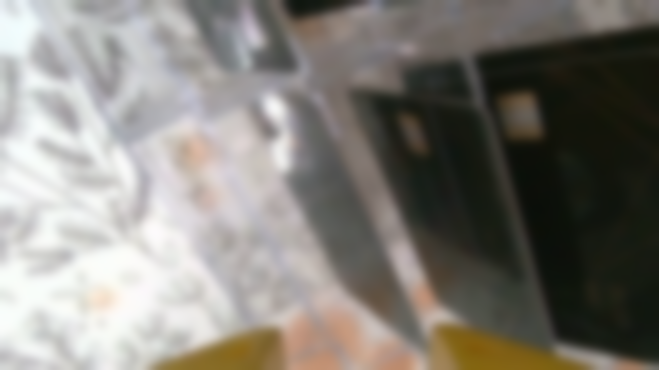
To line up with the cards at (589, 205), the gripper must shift right.
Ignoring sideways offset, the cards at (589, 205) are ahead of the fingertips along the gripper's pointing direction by 2 centimetres.
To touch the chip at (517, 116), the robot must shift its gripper 3 centimetres to the right, 4 centimetres up and 3 centimetres forward.
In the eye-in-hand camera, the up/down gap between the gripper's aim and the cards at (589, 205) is 2 centimetres up.
